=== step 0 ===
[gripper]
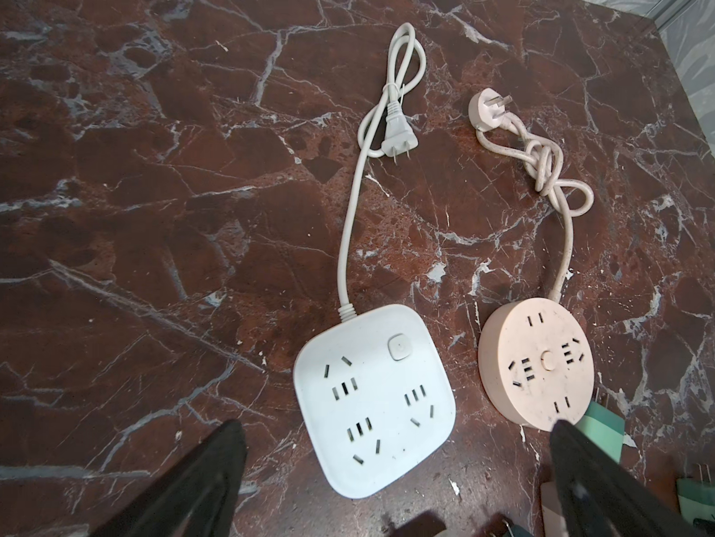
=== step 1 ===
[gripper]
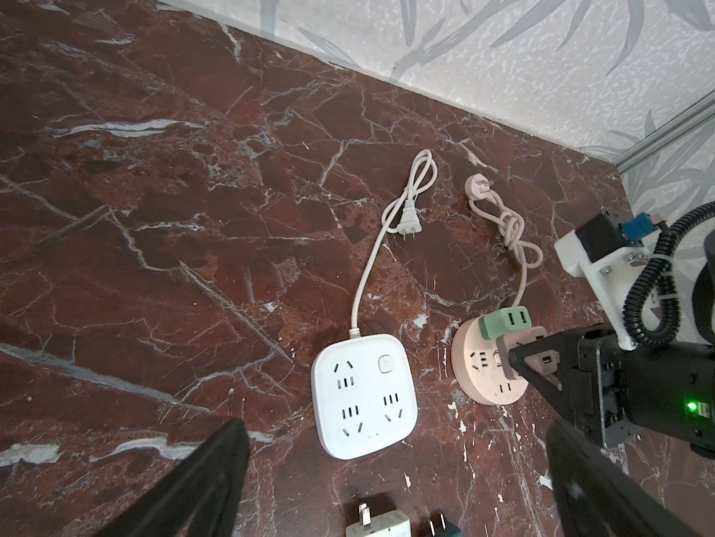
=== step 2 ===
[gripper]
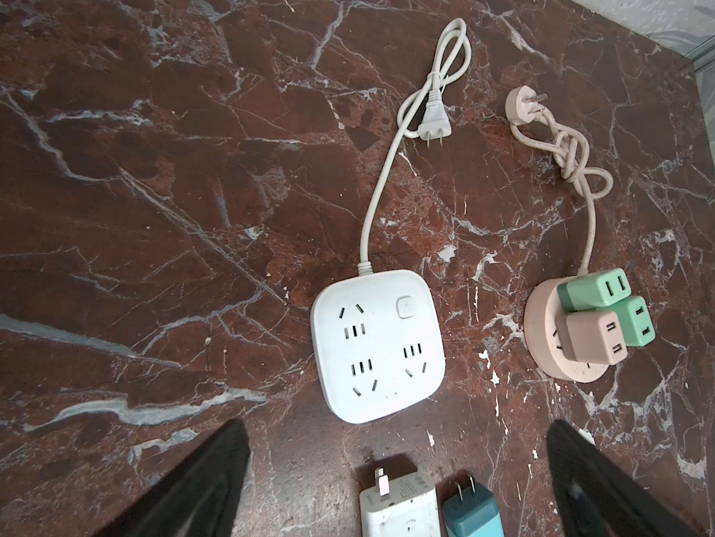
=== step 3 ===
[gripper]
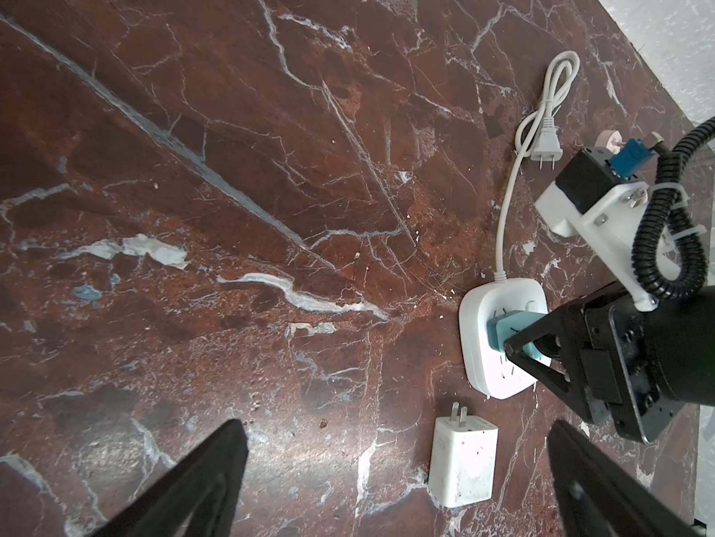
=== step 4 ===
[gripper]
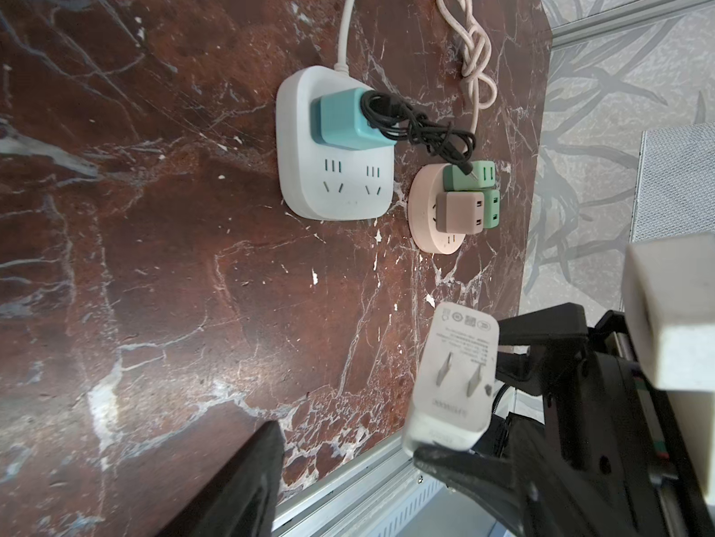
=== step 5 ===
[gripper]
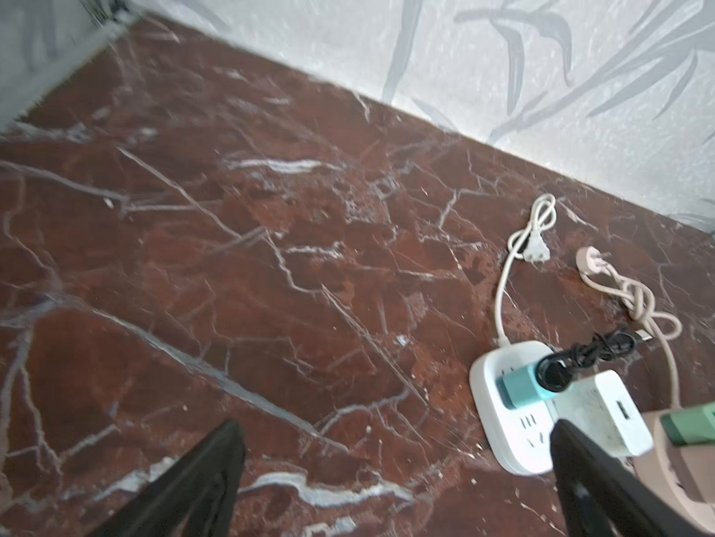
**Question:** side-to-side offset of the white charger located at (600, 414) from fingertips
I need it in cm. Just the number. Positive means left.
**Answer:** -15.6

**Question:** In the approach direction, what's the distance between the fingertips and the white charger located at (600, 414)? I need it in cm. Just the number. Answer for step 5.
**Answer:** 9.7

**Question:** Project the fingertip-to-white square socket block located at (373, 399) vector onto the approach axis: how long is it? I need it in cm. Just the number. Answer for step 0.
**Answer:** 7.9

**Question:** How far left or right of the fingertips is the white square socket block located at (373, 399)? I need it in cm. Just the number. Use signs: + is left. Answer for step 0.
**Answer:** 1.7

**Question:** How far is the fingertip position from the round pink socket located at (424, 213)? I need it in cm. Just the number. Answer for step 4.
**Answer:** 25.9

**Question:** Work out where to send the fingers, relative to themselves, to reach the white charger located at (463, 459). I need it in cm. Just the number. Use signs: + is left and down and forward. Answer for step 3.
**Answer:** (-5.5, 16.0, 9.6)

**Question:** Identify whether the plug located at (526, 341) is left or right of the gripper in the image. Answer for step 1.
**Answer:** right

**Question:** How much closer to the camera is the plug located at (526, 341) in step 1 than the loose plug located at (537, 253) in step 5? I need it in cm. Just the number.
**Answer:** 10.6

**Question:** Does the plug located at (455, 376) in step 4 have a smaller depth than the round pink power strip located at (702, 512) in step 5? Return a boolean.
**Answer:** true

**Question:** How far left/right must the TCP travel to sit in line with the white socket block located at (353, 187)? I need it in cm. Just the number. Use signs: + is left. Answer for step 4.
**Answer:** 3.5

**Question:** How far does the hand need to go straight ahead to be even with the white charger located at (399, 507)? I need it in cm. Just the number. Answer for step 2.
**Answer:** 5.8

